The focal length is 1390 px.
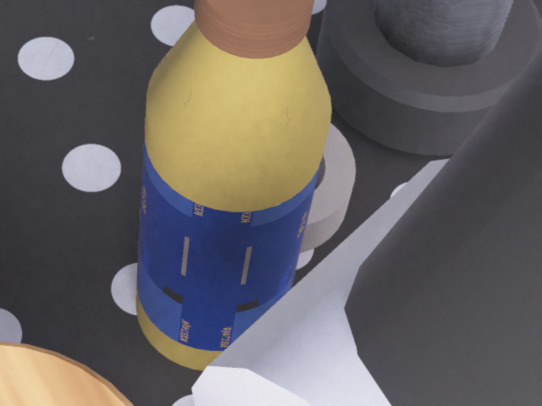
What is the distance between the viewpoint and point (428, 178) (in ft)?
1.060

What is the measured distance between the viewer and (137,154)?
0.515 meters

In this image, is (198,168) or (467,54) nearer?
(198,168)

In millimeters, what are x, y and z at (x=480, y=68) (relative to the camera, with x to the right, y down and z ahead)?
(77, -49, 510)

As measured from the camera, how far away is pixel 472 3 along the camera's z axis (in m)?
0.480

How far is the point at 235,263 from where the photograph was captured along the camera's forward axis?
41.1 cm

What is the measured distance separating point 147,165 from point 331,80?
0.471 ft

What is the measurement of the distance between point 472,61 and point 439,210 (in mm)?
276

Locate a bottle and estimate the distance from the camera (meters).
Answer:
[227, 173], 0.373 meters

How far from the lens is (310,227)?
48.6 cm

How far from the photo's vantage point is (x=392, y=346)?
0.265m

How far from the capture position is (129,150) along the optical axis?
51.6 centimetres

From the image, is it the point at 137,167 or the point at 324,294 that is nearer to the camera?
the point at 324,294

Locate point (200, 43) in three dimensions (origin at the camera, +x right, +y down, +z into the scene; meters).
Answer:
(-0.018, -0.041, 0.359)

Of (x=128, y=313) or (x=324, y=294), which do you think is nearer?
(x=324, y=294)

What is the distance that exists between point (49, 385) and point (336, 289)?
0.222ft

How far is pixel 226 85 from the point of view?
35.8cm

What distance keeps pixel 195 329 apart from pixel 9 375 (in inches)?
5.60
